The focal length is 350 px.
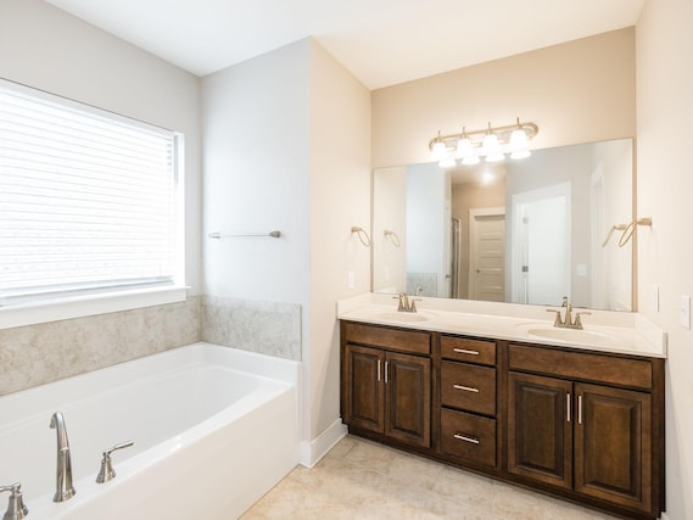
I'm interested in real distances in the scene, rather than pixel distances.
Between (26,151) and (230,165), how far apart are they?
3.59ft

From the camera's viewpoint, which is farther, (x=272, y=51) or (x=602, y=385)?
(x=272, y=51)

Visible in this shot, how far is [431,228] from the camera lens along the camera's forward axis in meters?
2.77

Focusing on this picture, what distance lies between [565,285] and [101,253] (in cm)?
292

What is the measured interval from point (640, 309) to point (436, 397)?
1.25 meters

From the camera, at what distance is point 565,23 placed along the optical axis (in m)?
2.08

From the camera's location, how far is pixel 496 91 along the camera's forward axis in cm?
247

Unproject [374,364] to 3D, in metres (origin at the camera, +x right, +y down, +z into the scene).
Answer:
(0.19, 0.70, 2.38)

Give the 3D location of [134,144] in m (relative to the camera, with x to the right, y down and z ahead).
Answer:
(-1.41, -0.77, 2.33)

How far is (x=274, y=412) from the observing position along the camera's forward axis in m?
2.03

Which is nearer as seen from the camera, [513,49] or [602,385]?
[602,385]

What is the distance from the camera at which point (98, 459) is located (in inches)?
76.0

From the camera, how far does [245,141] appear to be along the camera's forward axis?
2.43 metres

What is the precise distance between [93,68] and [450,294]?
2.70 meters

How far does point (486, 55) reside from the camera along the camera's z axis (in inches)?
95.1

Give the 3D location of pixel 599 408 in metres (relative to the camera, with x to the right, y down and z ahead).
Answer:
(1.23, 0.72, 1.75)

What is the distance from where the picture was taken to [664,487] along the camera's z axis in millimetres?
1639

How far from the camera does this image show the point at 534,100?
238 centimetres

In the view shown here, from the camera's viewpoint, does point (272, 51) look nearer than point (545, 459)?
No

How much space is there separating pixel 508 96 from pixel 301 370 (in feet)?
7.53

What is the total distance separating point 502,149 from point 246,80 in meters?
1.82
